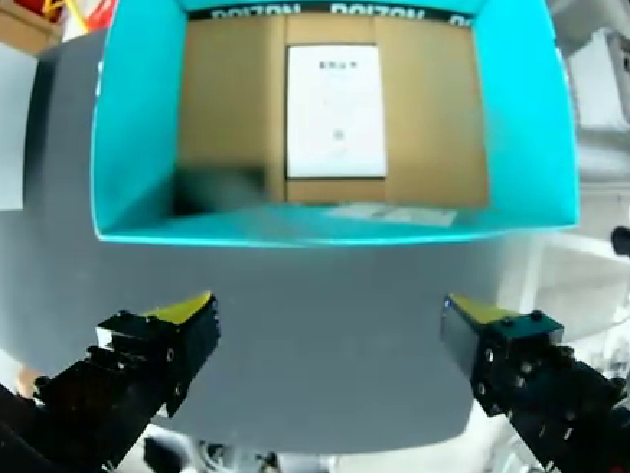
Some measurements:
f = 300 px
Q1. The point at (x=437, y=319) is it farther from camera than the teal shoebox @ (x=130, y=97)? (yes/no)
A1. yes

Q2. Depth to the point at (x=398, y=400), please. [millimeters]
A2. around 383 millimeters

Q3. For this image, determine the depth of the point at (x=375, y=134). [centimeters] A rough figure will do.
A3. around 33 centimeters

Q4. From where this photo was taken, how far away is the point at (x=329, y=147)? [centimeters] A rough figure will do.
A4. around 33 centimeters

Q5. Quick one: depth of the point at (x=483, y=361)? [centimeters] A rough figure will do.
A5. around 8 centimeters

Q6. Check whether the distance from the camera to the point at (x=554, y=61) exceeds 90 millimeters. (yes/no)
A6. yes

